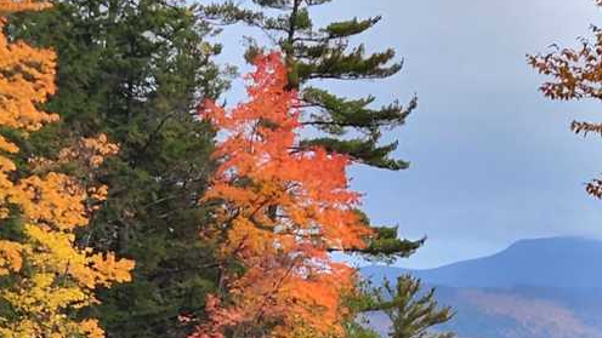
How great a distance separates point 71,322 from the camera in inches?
607

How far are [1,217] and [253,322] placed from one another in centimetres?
673

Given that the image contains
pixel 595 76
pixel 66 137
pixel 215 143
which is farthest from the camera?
pixel 215 143

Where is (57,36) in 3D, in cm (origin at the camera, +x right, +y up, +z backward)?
(-639, 349, -2389)

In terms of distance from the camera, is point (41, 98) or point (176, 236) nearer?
point (41, 98)

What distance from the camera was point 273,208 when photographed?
21.8 m

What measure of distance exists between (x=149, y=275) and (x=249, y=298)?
595 cm

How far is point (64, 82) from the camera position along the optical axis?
2357 cm

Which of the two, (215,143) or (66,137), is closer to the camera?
(66,137)

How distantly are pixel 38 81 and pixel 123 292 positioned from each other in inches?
327

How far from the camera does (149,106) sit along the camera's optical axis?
25175 millimetres

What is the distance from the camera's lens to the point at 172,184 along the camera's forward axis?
24.4 m

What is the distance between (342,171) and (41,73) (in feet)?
25.0

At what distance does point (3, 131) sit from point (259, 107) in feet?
19.1

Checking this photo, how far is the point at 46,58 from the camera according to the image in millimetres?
15247

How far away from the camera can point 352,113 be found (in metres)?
26.7

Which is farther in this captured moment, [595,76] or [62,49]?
[62,49]

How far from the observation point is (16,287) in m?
15.1

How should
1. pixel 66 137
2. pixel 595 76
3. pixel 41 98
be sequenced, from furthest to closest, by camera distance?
pixel 66 137
pixel 41 98
pixel 595 76

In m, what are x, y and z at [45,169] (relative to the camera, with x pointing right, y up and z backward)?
(-5.04, -0.05, -17.72)

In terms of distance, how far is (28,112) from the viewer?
14733 mm

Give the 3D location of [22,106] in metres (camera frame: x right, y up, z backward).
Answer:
(-4.55, 1.01, -14.81)

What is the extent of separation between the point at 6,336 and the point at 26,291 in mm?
847
